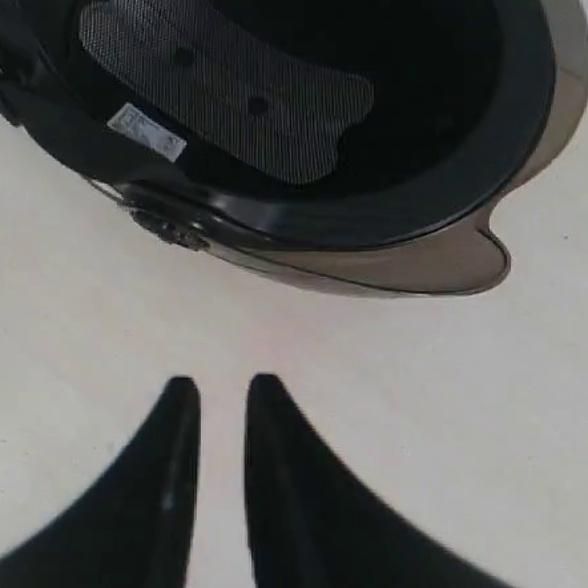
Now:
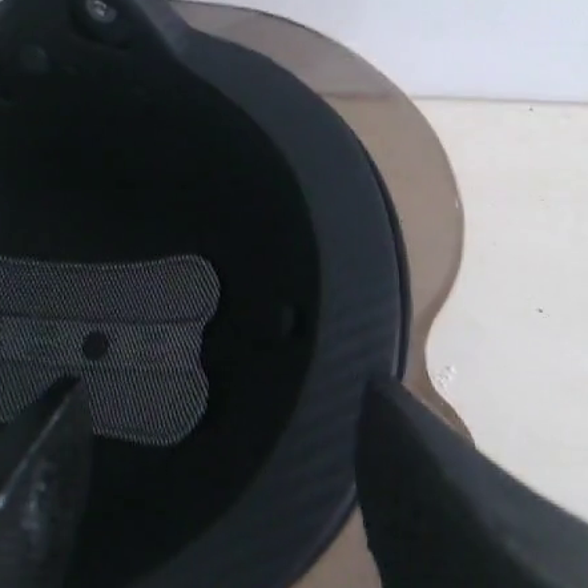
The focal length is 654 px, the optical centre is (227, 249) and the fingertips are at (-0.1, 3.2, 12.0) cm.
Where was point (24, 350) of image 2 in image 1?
[206, 83]
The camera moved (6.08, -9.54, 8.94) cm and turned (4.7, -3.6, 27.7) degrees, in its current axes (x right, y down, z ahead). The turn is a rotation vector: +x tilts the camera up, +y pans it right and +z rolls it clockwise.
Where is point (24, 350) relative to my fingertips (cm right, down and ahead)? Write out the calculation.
Match in image 1: (206, 83)
Lens distortion: small
Corrected for the turn = (206, 83) rotated by (-4.7, 3.6, -27.7) degrees = (185, 156)
Parallax in y = 156 - 350 = -194 px
Pixels from centre = 156 - 249 = -93 px
Depth = (focal length × move down - pixels from centre × move ahead) / parallax = (654 × (-9.54) - (-93) × 8.94) / (-194) = (-6239.16 - (-831.42)) / (-194) = -5407.74 / (-194) = 27.9 cm
Right of the camera = (x - centre x) × depth / focal length = (24 - 227) × 27.9 / 654 = -8.7 cm
Down from the camera = (y - centre y) × depth / focal length = (350 - 249) × 27.9 / 654 = 4.3 cm
From the fingertips = (right, down, depth) - fingertips = (-8.7, 4.3, 27.9) - (-0.1, 3.2, 12.0) = (-8.6, 1.1, 15.9) cm
Between the fingers? no
